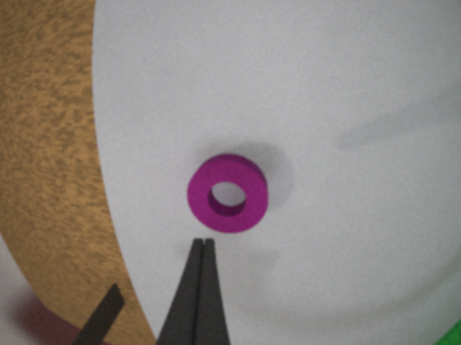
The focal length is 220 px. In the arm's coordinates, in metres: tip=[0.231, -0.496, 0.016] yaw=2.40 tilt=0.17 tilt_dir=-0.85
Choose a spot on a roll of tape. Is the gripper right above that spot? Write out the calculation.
Roll of tape: pixel (221, 212)
Spot straight below the gripper: (225, 188)
Gap right in the image ≈ -0.002 m
Gap up in the image ≈ -0.017 m
Image right, in the arm's axes = (cos(yaw), sin(yaw)) = (cos(2.40), sin(2.40)) = (-0.737, 0.675)
Image up, in the arm's axes = (-sin(yaw), cos(yaw)) = (-0.675, -0.737)
Move = gap right × image right + gap up × image up = -0.002 × (-0.737, 0.675) + (-0.017) × (-0.675, -0.737) = (0.013, 0.011) m
Target = tip + move = (0.231, -0.496) + (0.013, 0.011) = (0.244, -0.485) m
Length of the move = √(0.013² + 0.011²) = 0.017 m
Lined up (within 0.02 m)? 0.017 < 0.02, so yes
